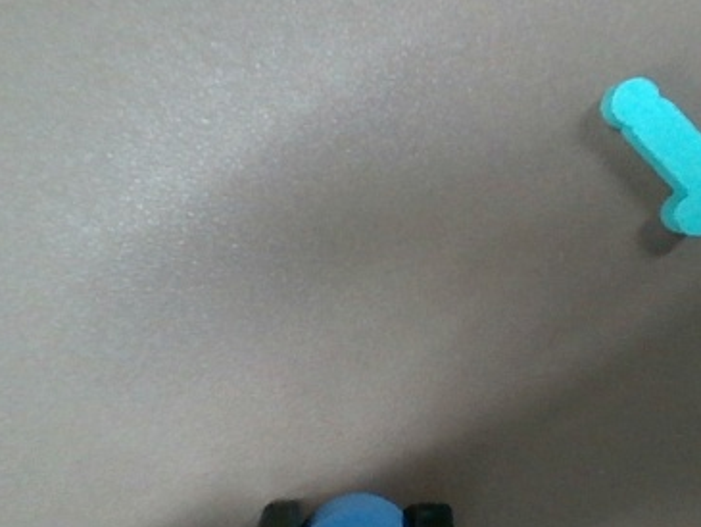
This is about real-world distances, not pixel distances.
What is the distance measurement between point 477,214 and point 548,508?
0.212 feet

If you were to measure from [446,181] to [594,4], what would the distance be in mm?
45

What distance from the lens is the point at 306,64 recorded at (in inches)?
5.83

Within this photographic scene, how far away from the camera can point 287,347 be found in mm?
155

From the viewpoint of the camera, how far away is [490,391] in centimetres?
15.3

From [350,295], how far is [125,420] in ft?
0.177

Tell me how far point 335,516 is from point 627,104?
0.099 m

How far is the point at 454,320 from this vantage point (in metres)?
0.152

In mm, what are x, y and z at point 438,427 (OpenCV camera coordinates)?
(19, 34, 155)

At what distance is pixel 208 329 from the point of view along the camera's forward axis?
0.155m

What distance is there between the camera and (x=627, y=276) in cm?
14.9

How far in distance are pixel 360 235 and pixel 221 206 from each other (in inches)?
1.12

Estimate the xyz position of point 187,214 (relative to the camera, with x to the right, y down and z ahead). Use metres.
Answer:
(-0.033, -0.010, 0.153)

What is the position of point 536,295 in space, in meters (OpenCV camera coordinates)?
(0.038, 0.007, 0.151)

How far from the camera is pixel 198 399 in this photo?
0.514ft

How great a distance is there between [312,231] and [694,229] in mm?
75

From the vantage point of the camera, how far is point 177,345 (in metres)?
0.156

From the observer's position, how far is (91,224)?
154mm
